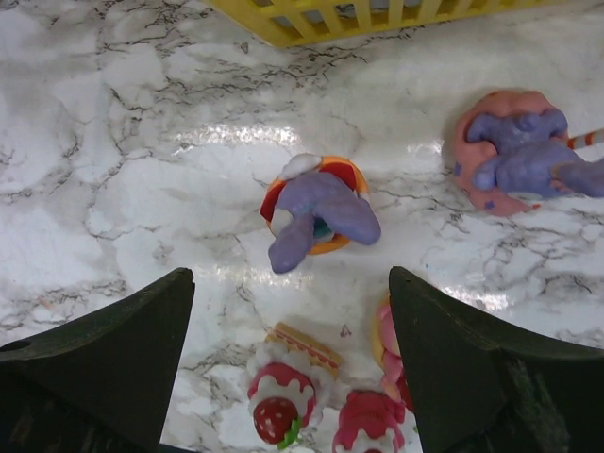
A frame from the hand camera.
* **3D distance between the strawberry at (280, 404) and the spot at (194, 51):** 208mm.
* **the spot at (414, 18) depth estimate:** 181mm.
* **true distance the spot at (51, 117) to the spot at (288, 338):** 218mm.
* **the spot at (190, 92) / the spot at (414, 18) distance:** 137mm.
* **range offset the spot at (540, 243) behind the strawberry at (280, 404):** 28mm.
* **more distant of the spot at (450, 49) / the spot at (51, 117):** The spot at (51, 117).
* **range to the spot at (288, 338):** 228mm.
